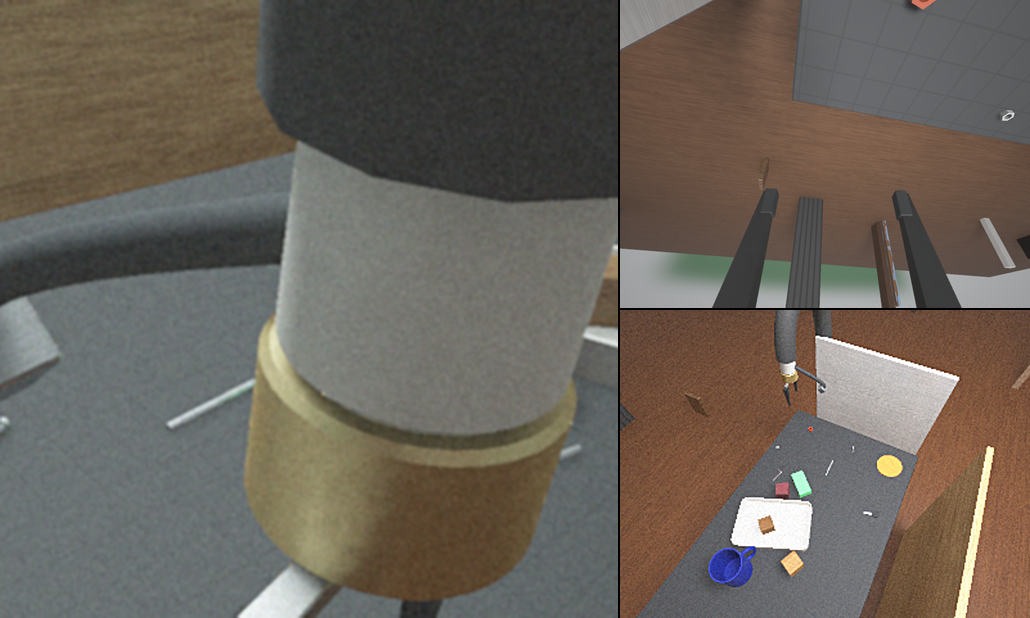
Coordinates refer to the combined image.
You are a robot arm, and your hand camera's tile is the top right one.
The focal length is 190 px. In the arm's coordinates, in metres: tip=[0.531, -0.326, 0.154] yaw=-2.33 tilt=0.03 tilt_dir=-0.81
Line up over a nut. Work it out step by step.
Nut: pixel (1007, 115)
Where the gripper would land: (834, 99)
Error right in the image ≈ 0.179 m
Error up in the image ≈ -0.017 m
Image right, in the arm's axes = (cos(yaw), sin(yaw)) = (cos(-2.33), sin(-2.33)) = (-0.688, -0.725)
Image up, in the arm's axes = (-sin(yaw), cos(yaw)) = (0.725, -0.688)
Move = error right · image right + error up · image up = 0.179 · (-0.688, -0.725) + (-0.017) · (0.725, -0.688) = (-0.135, -0.118) m
Goal = tip + move = (0.531, -0.326) + (-0.135, -0.118) = (0.396, -0.444) m
Length of the move = √((-0.135)² + (-0.118)²) = 0.179 m
Lined up already (within 0.02 m)? 0.179 ≥ 0.02, so no
